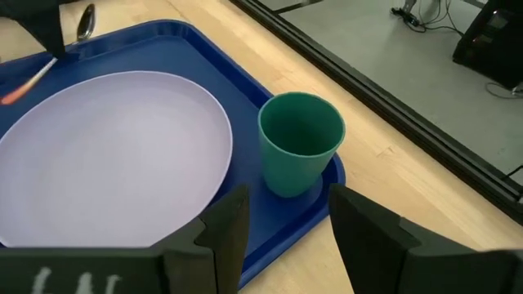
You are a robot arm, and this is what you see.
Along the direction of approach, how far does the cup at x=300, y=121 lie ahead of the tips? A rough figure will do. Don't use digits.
seven inches
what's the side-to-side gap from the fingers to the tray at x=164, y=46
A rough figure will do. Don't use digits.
left: seven inches
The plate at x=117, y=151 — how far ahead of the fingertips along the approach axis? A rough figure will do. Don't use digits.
eight inches
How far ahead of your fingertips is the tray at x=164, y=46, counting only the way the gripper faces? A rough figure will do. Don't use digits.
sixteen inches
